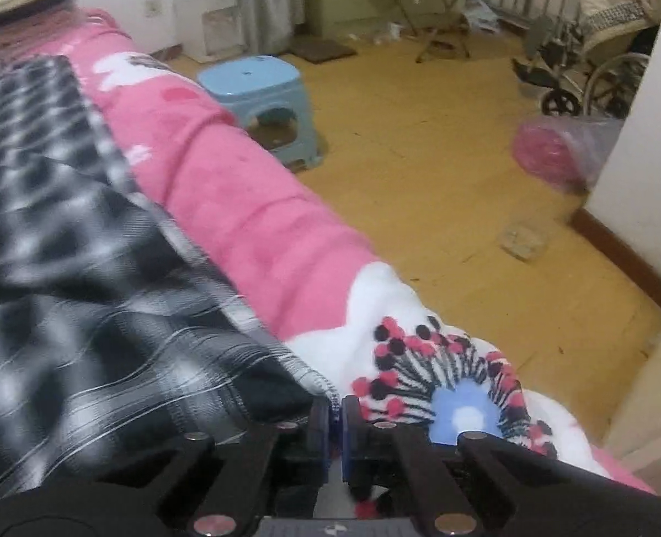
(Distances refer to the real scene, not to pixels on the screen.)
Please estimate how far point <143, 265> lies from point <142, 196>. around 7.1 centimetres
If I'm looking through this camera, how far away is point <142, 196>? around 24.6 centimetres
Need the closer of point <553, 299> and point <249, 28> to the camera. point <553, 299>
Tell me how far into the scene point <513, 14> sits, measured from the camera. around 222.4 centimetres
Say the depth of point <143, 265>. around 19.9 centimetres
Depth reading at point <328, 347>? around 19.1 centimetres
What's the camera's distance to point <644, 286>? around 83.4 centimetres
